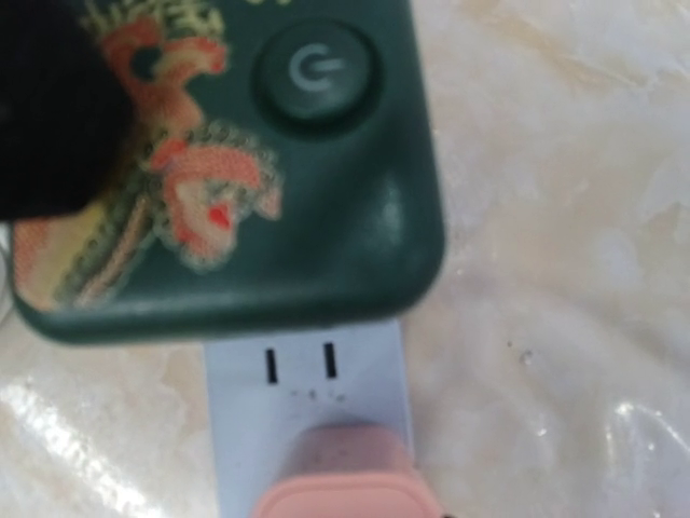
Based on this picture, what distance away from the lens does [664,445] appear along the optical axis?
0.136m

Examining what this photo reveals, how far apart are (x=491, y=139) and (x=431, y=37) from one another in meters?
0.036

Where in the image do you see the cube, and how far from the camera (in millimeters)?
(248, 162), 60 millimeters

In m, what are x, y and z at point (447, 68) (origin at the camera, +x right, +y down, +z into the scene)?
(0.031, -0.055, 0.153)

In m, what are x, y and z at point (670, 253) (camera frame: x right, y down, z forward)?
(0.094, -0.002, 0.143)

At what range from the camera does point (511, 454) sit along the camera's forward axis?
138 millimetres

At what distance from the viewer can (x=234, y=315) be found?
60 millimetres

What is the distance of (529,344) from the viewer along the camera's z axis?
14.1 centimetres

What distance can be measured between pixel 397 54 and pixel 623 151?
0.115m

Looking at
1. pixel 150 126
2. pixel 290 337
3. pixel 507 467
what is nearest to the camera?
pixel 150 126

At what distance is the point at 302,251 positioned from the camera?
59 mm

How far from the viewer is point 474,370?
14.1 cm

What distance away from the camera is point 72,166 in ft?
0.181

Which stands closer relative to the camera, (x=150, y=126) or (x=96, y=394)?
(x=150, y=126)

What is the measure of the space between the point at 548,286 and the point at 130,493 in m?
0.128

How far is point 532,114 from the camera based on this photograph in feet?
0.492

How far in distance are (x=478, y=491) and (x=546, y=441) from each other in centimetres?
2.2

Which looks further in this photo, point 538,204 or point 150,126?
point 538,204
